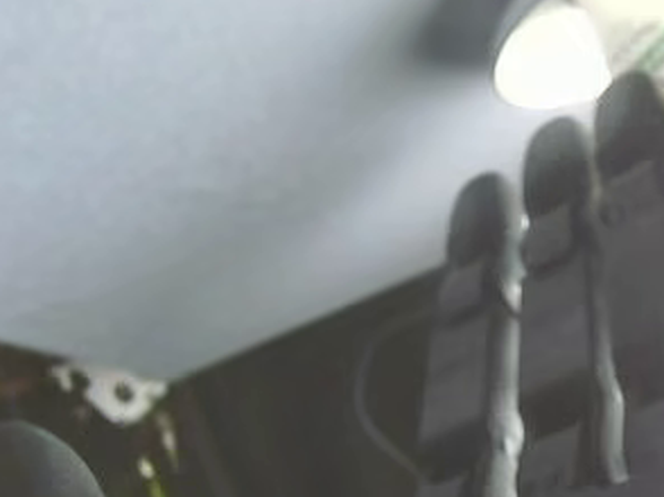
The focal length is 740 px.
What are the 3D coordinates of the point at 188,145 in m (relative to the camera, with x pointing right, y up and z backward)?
(-0.066, 0.048, -0.411)

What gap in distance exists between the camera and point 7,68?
31.0 cm

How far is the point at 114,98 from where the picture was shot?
350mm

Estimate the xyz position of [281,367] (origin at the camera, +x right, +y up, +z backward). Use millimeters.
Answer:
(-62, -145, -949)

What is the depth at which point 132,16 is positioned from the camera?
30.6cm

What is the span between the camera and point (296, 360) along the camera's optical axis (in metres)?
0.95

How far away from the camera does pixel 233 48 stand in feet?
1.14

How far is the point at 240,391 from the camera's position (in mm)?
943

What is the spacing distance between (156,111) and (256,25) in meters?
0.06

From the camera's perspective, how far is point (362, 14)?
0.35 meters

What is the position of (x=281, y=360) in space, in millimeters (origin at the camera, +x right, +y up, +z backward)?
(-62, -137, -950)

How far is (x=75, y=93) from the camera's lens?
339 millimetres

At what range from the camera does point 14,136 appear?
0.35 meters
